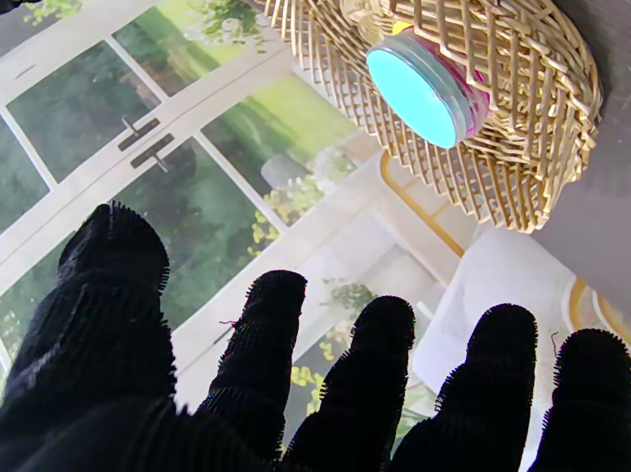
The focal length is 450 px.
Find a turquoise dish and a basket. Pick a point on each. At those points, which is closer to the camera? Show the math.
Turquoise dish: at (415, 96), depth ≈ 29.9 cm
Basket: at (510, 57), depth ≈ 21.6 cm
Depths: 21.6 < 29.9
Answer: basket
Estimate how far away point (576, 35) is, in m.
0.226
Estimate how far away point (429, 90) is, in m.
0.273
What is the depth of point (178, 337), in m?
0.581
